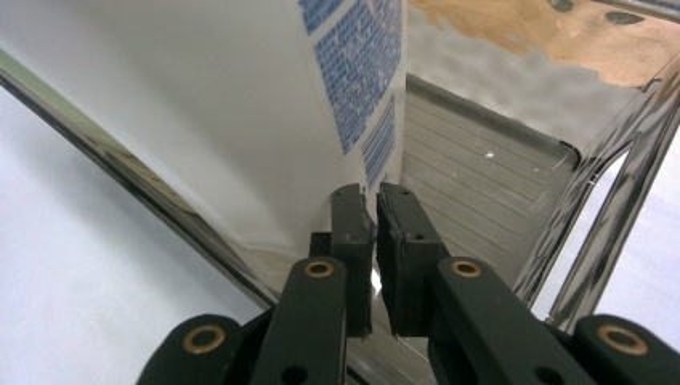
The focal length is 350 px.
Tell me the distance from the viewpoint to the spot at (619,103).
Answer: About 14.9 cm
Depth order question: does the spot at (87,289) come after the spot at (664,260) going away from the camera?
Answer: Yes
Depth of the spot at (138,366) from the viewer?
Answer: About 15.8 cm
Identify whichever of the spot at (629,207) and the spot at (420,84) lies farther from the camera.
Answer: The spot at (420,84)
